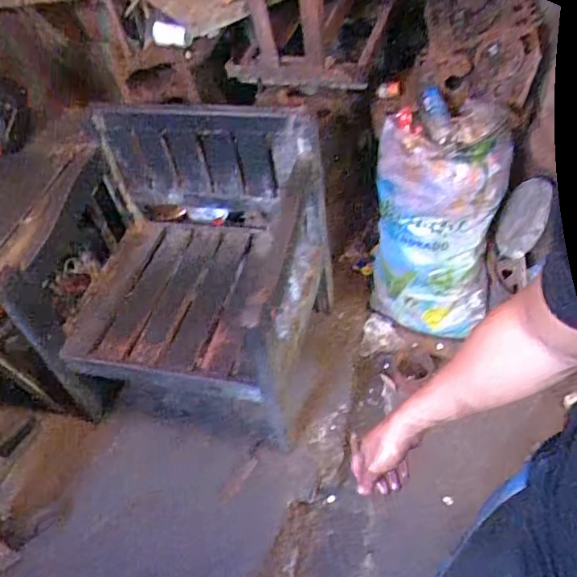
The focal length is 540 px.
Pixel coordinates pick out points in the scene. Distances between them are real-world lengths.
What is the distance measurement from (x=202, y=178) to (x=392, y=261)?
2.016ft

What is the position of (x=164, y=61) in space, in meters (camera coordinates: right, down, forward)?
(-0.379, -0.693, 1.659)

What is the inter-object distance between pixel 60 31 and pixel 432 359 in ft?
5.215

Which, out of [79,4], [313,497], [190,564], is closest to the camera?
[190,564]

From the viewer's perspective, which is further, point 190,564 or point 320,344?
point 320,344

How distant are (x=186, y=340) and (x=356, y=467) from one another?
85.3 cm

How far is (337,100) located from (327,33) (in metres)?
0.226

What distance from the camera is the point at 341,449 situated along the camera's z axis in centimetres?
154.5

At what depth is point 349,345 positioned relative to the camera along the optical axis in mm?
1769

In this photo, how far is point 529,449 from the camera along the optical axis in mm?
1509

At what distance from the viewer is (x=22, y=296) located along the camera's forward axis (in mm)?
1358

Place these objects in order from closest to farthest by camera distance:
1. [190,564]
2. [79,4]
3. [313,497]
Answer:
1. [190,564]
2. [313,497]
3. [79,4]

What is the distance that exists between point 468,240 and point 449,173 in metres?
0.228

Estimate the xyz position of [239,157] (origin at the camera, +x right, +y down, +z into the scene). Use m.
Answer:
(-0.134, -0.355, 1.468)

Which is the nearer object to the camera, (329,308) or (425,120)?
(425,120)

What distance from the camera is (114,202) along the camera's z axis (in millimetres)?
1655

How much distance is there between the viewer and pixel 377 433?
697mm

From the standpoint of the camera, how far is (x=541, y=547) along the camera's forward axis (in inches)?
22.77

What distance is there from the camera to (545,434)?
1509mm

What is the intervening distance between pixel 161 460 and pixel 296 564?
0.457 metres

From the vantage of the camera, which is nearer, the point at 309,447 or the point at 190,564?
the point at 190,564

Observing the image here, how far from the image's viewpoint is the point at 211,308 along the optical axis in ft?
5.226

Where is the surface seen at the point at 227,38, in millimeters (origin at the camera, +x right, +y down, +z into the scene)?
(-177, -719, 1562)
